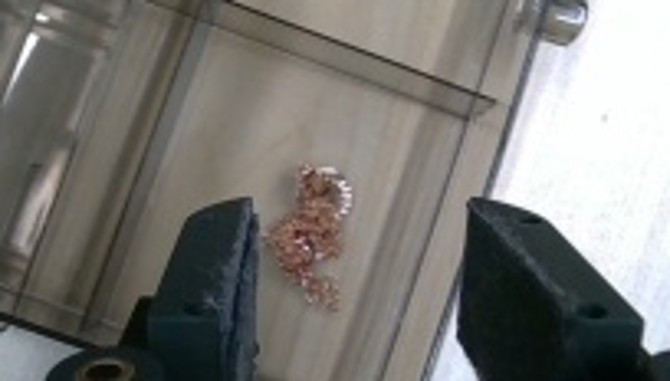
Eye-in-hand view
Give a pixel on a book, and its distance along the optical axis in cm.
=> There isn't a book in this view.
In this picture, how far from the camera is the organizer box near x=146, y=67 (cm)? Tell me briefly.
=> About 16.3 cm.
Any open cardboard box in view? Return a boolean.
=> false
